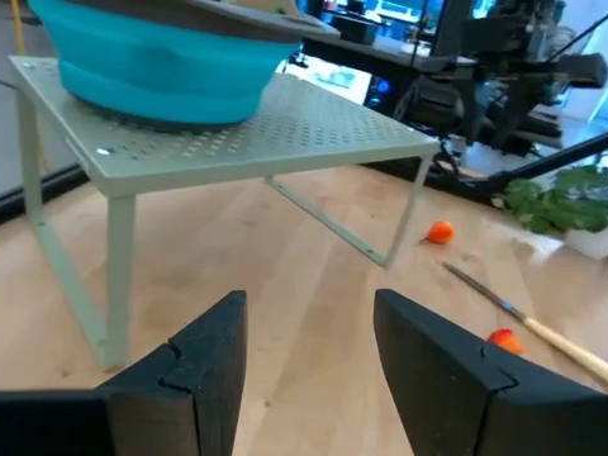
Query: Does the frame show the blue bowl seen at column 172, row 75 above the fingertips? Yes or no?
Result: Yes.
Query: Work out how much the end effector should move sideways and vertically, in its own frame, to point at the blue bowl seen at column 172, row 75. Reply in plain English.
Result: To center the blue bowl seen at column 172, row 75 on the tool axis, the gripper moves 0.065 m left and 0.060 m up.
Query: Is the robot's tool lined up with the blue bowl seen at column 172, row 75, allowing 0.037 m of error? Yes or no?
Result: no
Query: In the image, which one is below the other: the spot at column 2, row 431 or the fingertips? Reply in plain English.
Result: In the image, the spot at column 2, row 431 is below the fingertips.
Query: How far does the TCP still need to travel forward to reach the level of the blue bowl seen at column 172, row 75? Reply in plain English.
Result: Depth-wise, along the approach, the blue bowl seen at column 172, row 75 lies in front of the fingers by 0.148 m.
